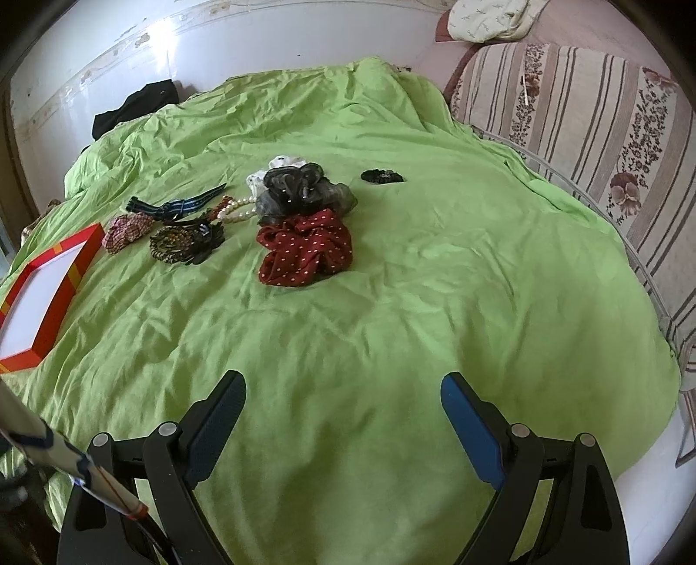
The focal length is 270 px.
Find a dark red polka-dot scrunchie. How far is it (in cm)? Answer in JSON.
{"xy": [308, 248], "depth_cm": 19.5}
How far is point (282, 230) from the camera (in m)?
0.217
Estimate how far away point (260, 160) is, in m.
0.446
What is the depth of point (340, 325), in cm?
17.2
